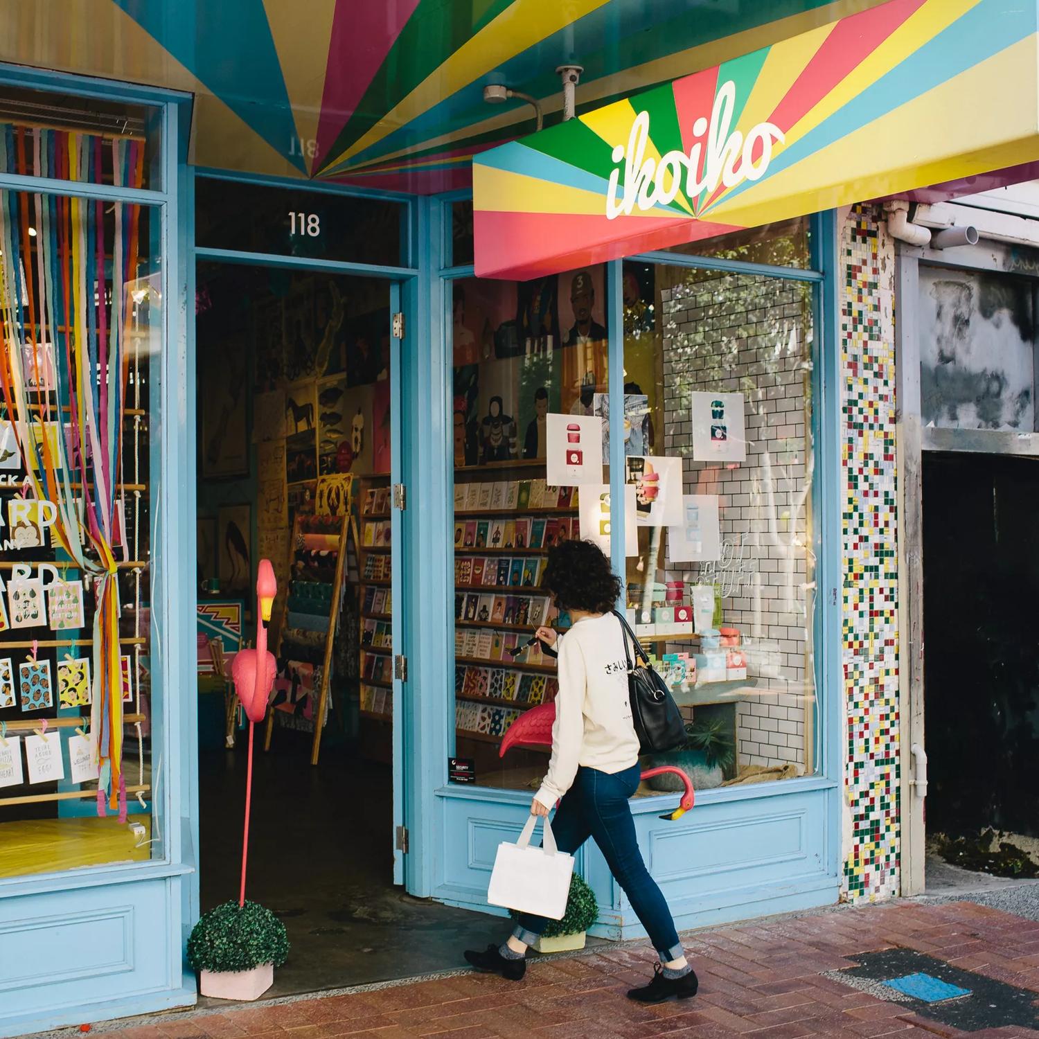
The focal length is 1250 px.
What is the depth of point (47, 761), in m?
4.785
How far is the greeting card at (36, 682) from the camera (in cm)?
477.3
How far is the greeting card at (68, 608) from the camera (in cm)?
482.4
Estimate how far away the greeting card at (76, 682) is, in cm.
482.8
